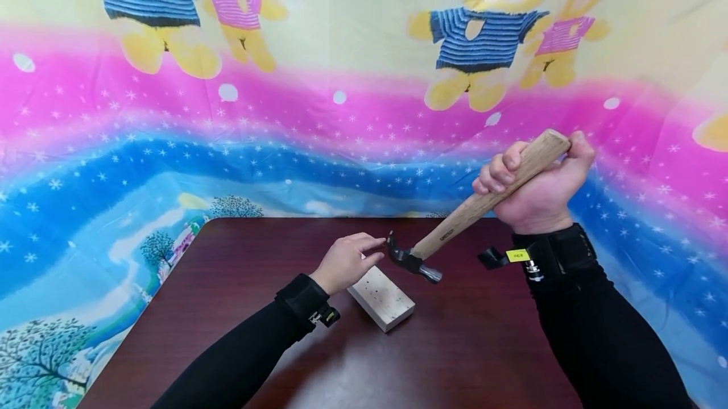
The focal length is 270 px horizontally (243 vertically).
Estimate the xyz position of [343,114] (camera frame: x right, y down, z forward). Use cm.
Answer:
(-4.3, -21.1, 56.6)

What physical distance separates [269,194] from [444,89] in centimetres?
52.1

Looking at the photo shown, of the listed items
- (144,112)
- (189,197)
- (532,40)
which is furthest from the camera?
(189,197)

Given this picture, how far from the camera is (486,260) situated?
33.9cm

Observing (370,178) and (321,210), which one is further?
(321,210)

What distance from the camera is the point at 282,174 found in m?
0.721

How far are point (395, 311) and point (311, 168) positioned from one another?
1.431 ft

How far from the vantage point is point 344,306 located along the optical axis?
1.919 feet

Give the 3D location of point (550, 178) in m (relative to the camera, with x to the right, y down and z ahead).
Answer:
(0.204, -0.032, 0.293)

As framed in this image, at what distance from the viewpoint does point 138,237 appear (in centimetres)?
60.3

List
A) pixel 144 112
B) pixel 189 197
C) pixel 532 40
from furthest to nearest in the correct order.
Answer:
pixel 189 197 > pixel 144 112 > pixel 532 40

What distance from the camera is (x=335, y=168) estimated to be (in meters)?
0.672

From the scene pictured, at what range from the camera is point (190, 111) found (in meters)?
0.569

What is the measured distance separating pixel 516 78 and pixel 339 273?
557mm

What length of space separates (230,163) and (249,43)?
305mm

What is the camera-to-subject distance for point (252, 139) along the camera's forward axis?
65.3 cm

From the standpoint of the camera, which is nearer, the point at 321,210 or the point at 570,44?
the point at 570,44

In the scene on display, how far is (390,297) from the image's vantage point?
1.810ft

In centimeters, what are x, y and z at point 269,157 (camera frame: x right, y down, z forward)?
(-24.2, -13.4, 69.1)

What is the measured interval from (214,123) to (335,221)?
433 mm

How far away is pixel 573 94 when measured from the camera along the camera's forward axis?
597mm

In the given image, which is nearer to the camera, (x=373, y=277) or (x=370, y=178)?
(x=373, y=277)

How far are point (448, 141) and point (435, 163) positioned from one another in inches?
2.60
